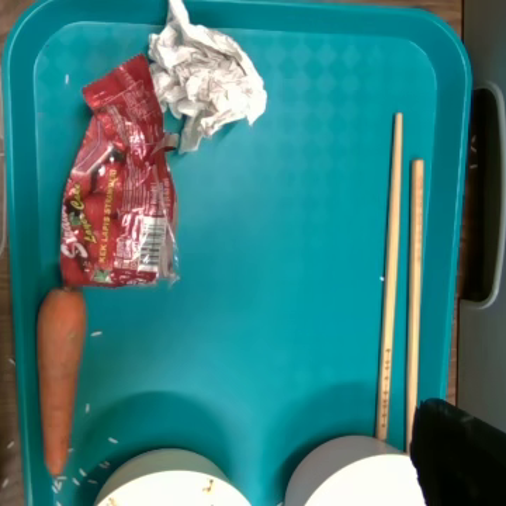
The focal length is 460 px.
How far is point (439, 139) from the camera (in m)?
0.32
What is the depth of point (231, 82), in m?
0.25
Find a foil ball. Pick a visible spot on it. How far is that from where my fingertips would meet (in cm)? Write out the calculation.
Where the fingertips would meet: pixel (192, 416), depth ≈ 9.5 cm
Foil ball: pixel (207, 73), depth ≈ 24.8 cm
Forward = object depth - fingertip depth = 24.8 - 9.5 = 15.3 cm
Right of the fingertips ≈ 0.6 cm
Down from the fingertips ≈ -13.2 cm
Total distance = √(forward² + right² + down²) = √(15.3² + 0.6² + (-13.2)²) = 20.2 cm
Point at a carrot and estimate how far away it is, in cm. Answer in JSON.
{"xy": [62, 373], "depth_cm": 28.8}
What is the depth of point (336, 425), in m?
0.34
